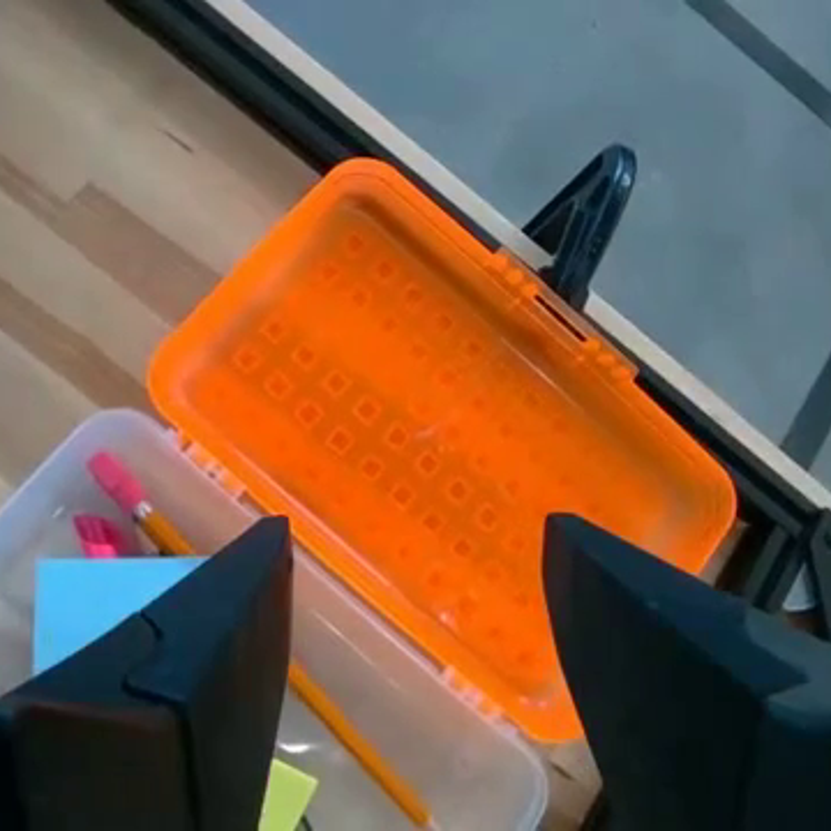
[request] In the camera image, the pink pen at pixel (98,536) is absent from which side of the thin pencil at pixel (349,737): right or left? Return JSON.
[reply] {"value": "right"}
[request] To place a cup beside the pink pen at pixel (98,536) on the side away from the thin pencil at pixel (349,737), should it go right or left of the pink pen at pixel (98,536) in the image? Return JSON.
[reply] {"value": "left"}
